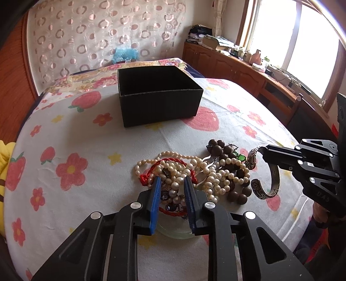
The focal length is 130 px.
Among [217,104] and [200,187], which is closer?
[200,187]

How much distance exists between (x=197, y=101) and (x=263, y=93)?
1.24m

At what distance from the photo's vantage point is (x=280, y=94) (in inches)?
34.33

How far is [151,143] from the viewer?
18.2 cm

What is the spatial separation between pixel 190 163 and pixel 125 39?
6.789 feet

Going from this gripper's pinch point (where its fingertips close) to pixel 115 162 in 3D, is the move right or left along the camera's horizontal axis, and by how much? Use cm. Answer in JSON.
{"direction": "left", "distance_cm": 7.2}

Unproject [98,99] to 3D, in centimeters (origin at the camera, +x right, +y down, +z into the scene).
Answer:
(-15.7, -10.1, 23.8)

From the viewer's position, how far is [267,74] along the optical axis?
103.8 centimetres

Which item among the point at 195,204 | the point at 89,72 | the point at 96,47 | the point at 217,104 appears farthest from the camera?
the point at 96,47

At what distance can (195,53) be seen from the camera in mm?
1617

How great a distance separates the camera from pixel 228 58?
1187mm

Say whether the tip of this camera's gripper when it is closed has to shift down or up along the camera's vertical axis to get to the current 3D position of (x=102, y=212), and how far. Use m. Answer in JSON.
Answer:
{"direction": "down", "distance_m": 0.034}

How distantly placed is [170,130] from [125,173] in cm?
9.6

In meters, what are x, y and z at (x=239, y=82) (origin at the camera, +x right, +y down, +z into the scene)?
(0.731, -0.706, 1.203)

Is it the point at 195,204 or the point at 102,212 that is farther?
the point at 102,212

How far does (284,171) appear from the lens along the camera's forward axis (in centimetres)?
17.9

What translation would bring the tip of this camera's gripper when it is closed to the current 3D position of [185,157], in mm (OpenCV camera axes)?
(16, -22, 38)

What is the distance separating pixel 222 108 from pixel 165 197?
0.760 feet

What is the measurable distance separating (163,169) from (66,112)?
243mm

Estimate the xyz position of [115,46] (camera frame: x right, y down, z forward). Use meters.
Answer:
(-0.804, -1.421, 1.345)

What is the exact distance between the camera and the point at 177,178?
122 millimetres

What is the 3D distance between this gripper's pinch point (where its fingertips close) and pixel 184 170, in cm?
1.7

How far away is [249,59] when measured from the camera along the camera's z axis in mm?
1166

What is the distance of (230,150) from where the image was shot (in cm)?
17.9

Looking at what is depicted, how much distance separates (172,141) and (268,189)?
6.52 inches

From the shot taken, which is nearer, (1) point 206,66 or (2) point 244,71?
(2) point 244,71

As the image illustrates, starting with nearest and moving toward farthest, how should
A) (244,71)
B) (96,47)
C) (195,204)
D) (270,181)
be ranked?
1. (195,204)
2. (270,181)
3. (244,71)
4. (96,47)
